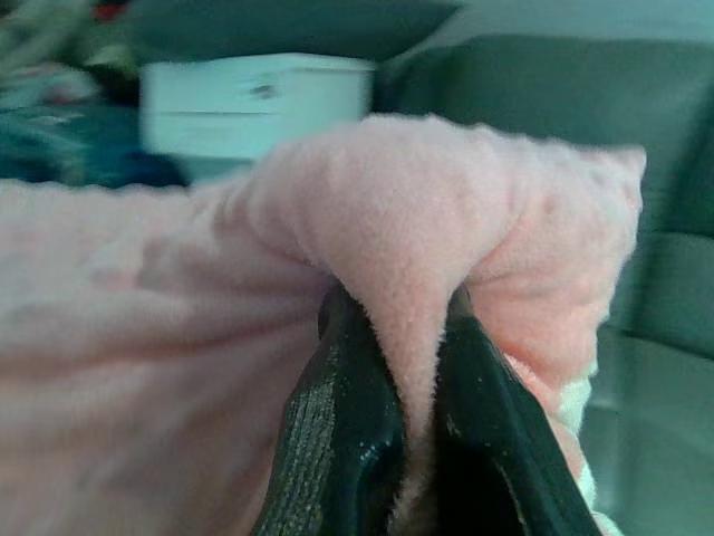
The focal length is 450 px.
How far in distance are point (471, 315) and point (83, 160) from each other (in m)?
1.142

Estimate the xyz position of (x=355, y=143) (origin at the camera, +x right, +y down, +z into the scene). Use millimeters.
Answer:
(-1, -24, 89)

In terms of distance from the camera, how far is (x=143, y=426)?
9.8cm

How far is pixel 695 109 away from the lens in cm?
87.2

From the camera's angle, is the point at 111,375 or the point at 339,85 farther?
the point at 339,85

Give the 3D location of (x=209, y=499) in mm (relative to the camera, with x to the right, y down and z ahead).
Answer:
(-30, 47, 90)

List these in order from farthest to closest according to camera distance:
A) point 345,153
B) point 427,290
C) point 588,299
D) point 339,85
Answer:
point 339,85
point 588,299
point 345,153
point 427,290

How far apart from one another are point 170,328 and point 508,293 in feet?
0.257

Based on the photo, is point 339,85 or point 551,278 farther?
point 339,85

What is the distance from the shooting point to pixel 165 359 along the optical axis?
0.106 meters

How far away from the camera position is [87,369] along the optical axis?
0.344 feet

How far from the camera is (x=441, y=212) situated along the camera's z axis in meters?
0.074

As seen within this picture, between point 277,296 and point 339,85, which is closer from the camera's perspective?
point 277,296

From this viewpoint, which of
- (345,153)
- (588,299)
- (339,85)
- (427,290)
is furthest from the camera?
(339,85)

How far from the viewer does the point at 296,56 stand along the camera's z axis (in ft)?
2.920

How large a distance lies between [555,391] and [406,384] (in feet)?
0.213

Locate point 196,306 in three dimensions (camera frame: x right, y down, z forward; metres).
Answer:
(-0.039, 0.010, 0.109)

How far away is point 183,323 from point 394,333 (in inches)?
2.47

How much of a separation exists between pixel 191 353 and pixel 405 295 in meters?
0.063

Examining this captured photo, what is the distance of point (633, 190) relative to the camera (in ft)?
0.445

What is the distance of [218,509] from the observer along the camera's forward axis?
8.8 cm

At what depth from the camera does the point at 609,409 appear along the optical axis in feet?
2.386
